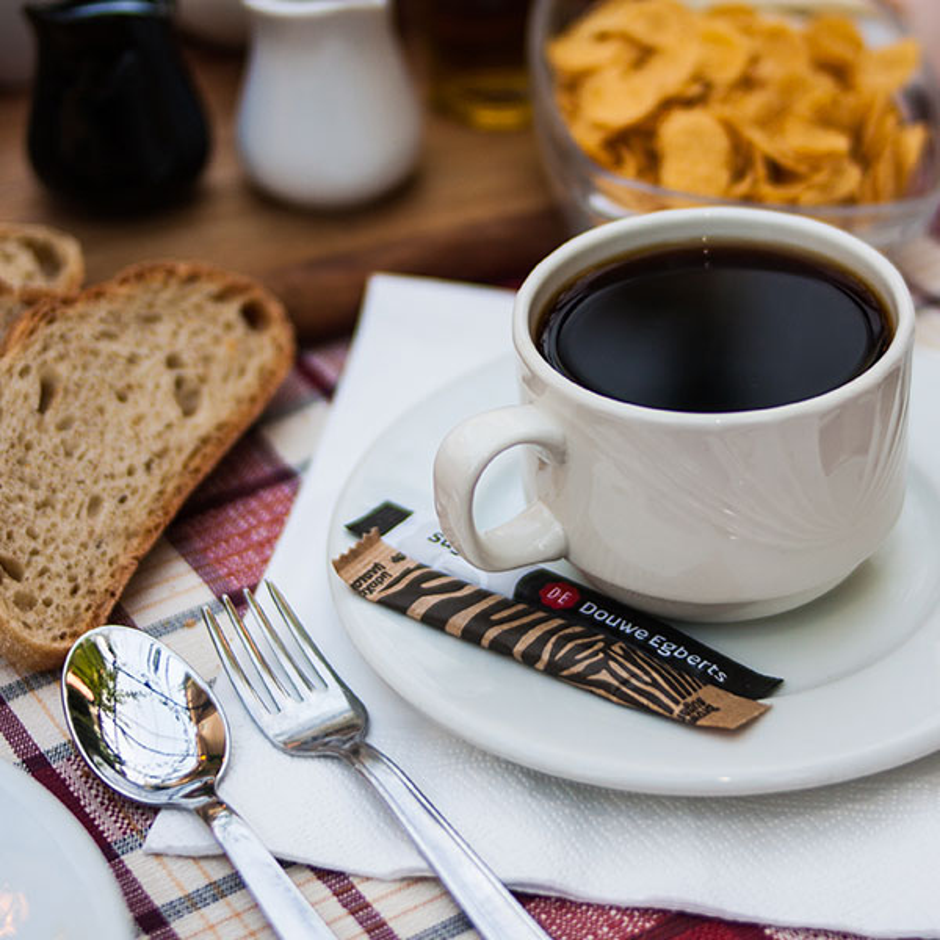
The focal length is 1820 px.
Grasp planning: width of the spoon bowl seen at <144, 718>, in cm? Approximately 3.1 centimetres
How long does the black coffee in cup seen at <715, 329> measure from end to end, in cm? Approximately 7.9 centimetres
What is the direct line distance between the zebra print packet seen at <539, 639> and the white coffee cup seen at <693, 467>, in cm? Approximately 5.2 centimetres
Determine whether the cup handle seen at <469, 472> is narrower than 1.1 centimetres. No
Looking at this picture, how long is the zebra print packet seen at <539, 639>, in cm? Approximately 9.5 centimetres
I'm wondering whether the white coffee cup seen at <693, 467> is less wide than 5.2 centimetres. No
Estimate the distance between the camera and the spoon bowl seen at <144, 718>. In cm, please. Approximately 39.7 centimetres
